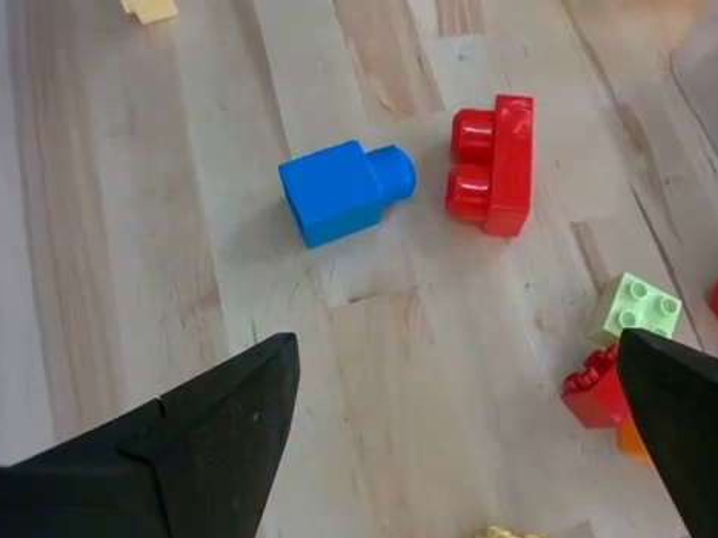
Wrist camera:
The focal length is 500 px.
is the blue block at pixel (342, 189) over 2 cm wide yes
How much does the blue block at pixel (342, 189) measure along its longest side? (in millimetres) 59
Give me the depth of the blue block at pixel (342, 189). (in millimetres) 218
